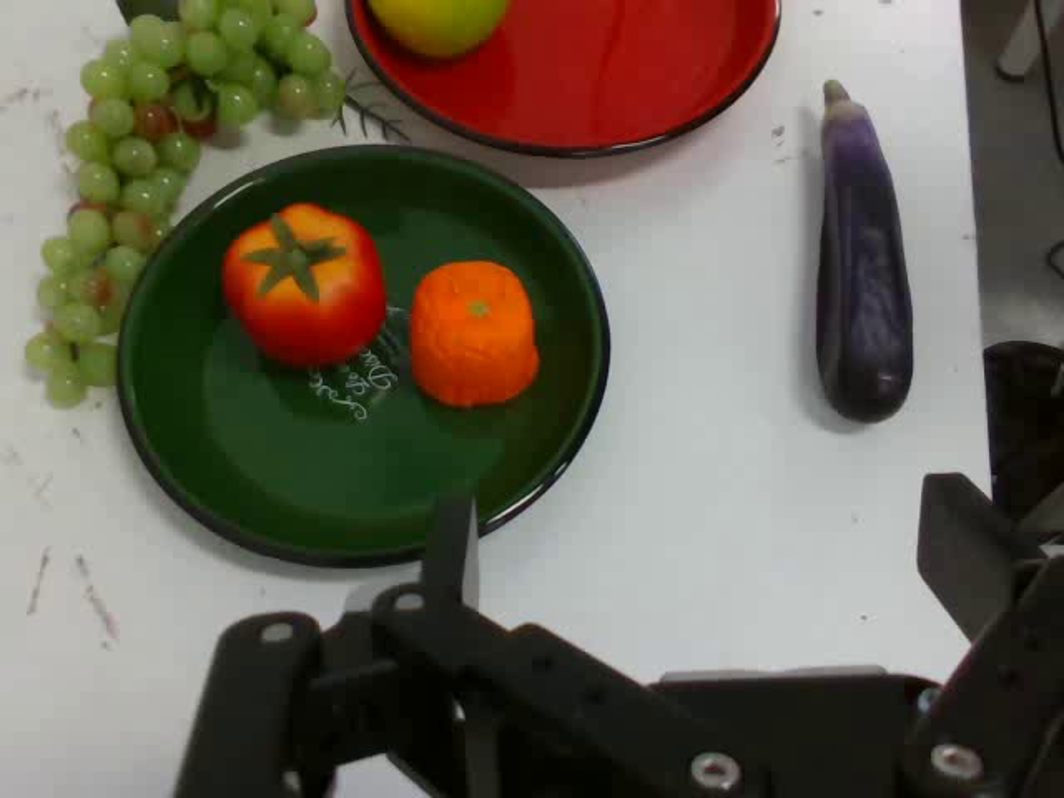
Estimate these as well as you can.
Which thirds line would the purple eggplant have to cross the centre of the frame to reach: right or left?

left

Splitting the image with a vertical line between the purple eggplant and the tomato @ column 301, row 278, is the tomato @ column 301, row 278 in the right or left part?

left

